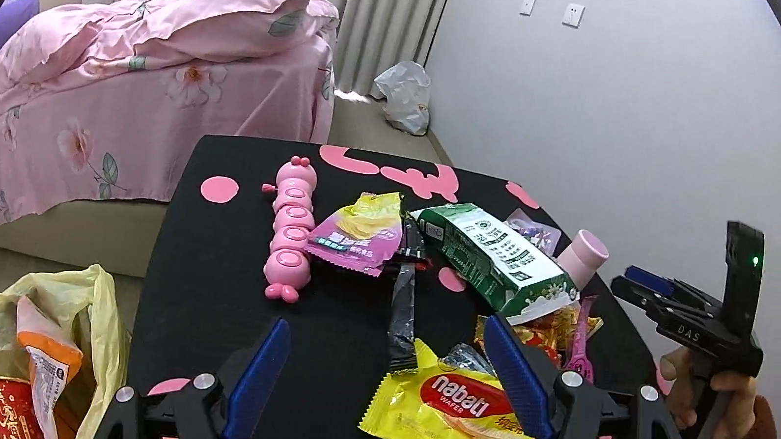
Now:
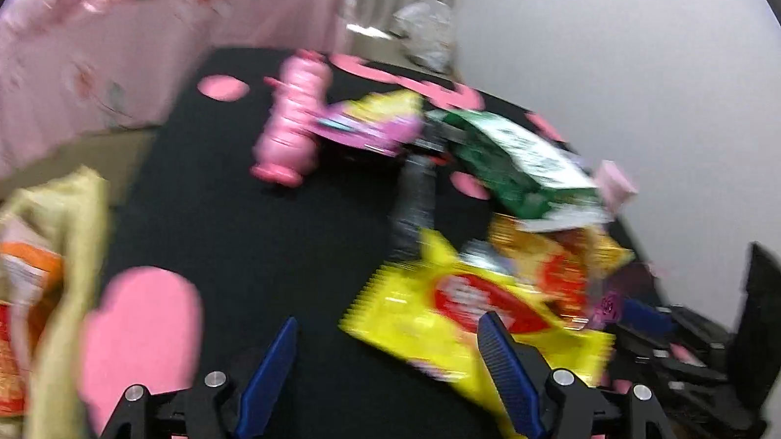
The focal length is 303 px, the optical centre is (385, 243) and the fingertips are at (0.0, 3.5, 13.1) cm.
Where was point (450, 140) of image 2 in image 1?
[432, 237]
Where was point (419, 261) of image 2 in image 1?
[415, 369]
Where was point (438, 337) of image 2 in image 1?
[434, 426]
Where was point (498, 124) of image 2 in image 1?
[475, 217]
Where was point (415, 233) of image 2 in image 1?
[410, 346]
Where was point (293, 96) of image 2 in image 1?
[290, 208]
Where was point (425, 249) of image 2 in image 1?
[419, 358]
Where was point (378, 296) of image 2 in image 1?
[382, 400]
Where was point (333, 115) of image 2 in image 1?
[327, 231]
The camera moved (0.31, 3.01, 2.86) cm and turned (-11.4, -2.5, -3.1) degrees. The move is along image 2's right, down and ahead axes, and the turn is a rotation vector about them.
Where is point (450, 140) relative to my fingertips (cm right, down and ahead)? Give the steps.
Same point in image 1: (432, 237)
Lens distortion: too large to triangulate
Estimated depth ≈ 24.5 cm
Right of the camera ≈ 5.6 cm
Down from the camera ≈ -8.9 cm
Offset = (right, down, depth) − fingertips = (5.6, -8.9, 24.5) − (0.0, 3.5, 13.1) = (5.6, -12.4, 11.4) cm
Between the fingers? no
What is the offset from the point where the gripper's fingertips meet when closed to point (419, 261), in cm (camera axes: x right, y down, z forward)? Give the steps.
Same point in image 1: (415, 369)
Lens distortion: too large to triangulate
Estimated depth ≈ 14.4 cm
Right of the camera = (x − centre x) × depth / focal length = (419 − 385) × 14.4 / 303 = 1.6 cm
Down from the camera = (y − centre y) × depth / focal length = (261 − 243) × 14.4 / 303 = 0.9 cm
Offset = (right, down, depth) − fingertips = (1.6, 0.9, 14.4) − (0.0, 3.5, 13.1) = (1.6, -2.6, 1.3) cm
Between the fingers? no
